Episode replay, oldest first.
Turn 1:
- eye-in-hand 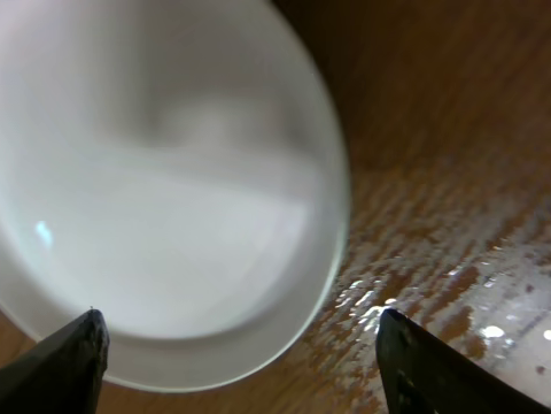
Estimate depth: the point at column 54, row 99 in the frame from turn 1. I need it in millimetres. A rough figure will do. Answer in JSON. {"result_mm": 160}
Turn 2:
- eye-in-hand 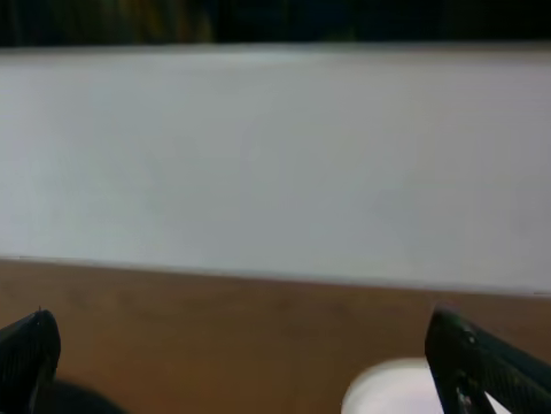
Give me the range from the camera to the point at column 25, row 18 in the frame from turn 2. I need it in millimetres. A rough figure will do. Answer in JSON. {"result_mm": 579}
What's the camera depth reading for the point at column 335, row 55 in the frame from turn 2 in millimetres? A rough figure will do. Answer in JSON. {"result_mm": 563}
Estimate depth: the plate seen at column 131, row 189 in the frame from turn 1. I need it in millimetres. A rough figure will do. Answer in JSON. {"result_mm": 166}
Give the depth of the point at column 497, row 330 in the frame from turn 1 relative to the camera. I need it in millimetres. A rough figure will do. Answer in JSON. {"result_mm": 149}
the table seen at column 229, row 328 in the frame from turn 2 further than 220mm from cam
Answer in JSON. {"result": true}
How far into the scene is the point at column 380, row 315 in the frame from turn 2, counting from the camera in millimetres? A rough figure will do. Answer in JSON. {"result_mm": 548}
